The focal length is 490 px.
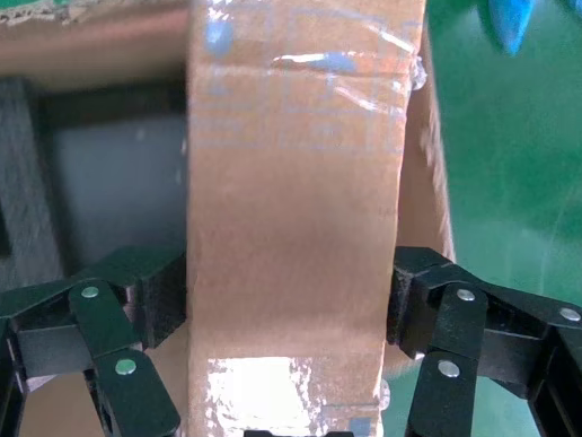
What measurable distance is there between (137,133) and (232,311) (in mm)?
427

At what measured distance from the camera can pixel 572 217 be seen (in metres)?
0.693

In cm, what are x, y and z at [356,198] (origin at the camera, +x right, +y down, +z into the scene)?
(1.6, -0.5, 12.1)

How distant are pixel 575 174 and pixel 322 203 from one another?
2.219ft

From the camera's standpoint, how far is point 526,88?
0.645 metres

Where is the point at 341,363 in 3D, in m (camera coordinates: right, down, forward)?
(0.013, 0.037, 0.129)

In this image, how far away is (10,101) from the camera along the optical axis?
1.285 feet

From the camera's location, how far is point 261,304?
0.401 ft

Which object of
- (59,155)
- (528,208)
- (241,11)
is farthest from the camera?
(528,208)

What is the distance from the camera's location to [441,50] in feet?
1.988

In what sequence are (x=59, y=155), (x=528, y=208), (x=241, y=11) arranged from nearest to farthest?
(x=241, y=11)
(x=59, y=155)
(x=528, y=208)

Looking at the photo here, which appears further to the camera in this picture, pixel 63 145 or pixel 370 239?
pixel 63 145

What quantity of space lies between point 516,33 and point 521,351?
24.45 inches

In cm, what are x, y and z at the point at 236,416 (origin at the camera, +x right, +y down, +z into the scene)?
(-1.4, 5.1, 12.7)

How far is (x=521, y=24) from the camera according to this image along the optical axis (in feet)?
2.061

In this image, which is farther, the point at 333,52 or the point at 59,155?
the point at 59,155

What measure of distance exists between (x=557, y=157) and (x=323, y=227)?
65.3cm

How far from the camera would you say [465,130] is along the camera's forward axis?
63.2 cm

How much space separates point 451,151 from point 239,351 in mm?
562

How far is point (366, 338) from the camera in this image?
0.422ft

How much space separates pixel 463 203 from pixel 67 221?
47.4 cm

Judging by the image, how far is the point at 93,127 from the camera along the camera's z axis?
0.490 m

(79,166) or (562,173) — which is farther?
(562,173)
